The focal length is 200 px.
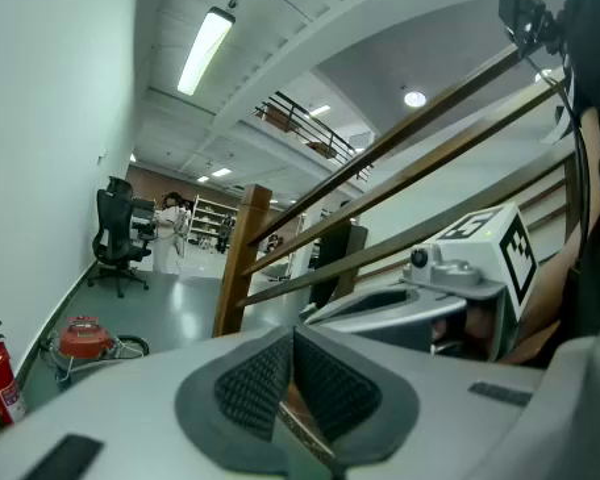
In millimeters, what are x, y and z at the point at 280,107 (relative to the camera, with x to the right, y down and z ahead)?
(-365, -2707, 3551)

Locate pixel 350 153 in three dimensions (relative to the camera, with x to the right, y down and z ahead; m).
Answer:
(1.366, -2.301, 4.949)

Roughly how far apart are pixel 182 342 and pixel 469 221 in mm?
1803

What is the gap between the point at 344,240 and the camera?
229.3 centimetres

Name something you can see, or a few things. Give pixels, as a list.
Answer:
- vacuum cleaner (80, 337)

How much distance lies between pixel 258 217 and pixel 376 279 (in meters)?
1.578

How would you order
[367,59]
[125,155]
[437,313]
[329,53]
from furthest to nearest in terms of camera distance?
1. [367,59]
2. [125,155]
3. [329,53]
4. [437,313]

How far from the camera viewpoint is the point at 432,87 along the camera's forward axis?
10.768ft

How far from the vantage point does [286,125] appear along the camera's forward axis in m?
3.504

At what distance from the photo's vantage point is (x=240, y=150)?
4089 millimetres

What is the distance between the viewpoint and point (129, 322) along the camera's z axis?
49.66 inches

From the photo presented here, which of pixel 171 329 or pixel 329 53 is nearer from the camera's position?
pixel 329 53

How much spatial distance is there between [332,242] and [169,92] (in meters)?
3.148

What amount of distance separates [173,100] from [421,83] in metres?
4.908

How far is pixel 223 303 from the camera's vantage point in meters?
1.318

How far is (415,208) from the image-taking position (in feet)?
6.531

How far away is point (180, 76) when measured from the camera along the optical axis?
140.4cm

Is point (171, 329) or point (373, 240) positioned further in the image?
point (373, 240)
